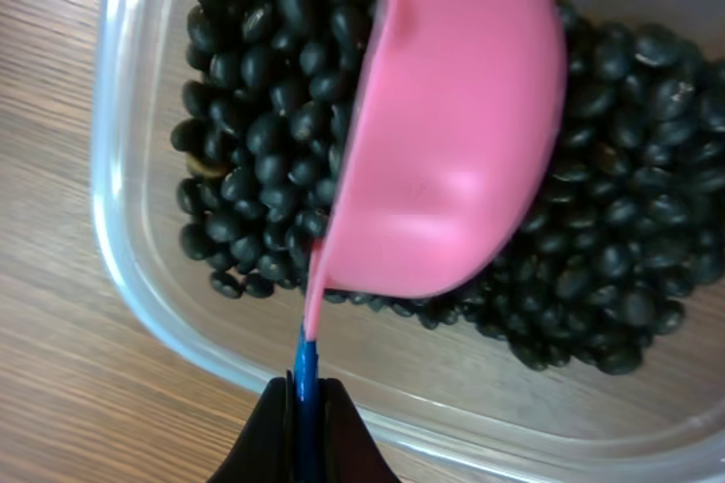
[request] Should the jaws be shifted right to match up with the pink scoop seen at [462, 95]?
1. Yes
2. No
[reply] 1
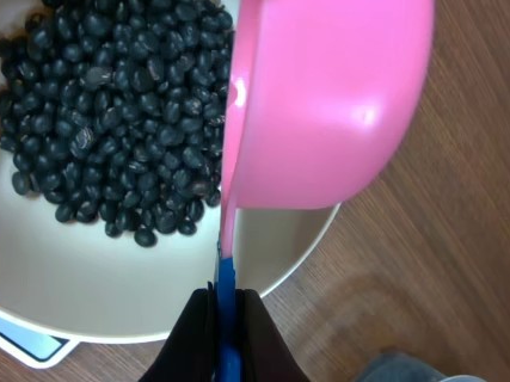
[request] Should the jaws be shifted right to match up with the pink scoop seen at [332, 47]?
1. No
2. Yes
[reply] 2
